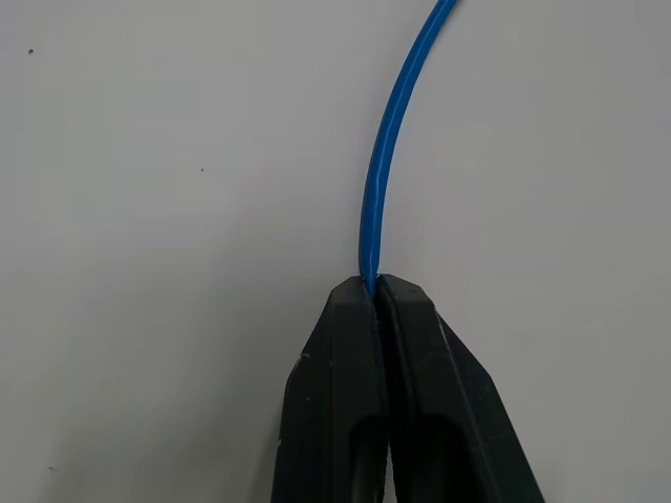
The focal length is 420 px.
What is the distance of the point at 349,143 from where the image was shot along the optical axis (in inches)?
4.10

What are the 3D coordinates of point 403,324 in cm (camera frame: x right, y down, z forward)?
(1.3, 1.3, 7.2)

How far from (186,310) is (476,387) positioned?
65 mm

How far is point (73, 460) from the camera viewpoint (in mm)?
88

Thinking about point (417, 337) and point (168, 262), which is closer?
point (417, 337)

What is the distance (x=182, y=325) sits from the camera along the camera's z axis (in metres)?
0.096

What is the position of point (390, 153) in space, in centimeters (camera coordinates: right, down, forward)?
(1.5, -2.4, 10.4)

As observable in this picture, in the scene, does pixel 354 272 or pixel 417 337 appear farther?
pixel 354 272

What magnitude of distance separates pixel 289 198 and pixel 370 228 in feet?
0.070

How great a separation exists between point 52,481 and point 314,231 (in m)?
0.079

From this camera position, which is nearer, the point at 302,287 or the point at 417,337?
the point at 417,337

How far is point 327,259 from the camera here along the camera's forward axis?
0.336 feet

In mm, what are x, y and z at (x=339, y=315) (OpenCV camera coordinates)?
(2, 12, 73)

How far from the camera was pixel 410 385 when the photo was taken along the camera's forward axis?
0.062 metres

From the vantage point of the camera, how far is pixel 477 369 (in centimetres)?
6.8

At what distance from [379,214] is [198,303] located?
48mm

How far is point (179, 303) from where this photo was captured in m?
0.096

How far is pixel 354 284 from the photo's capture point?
0.288ft

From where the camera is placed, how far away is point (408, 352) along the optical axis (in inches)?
2.60

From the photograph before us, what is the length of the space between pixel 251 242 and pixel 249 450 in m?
0.048

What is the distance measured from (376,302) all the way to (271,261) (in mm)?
29
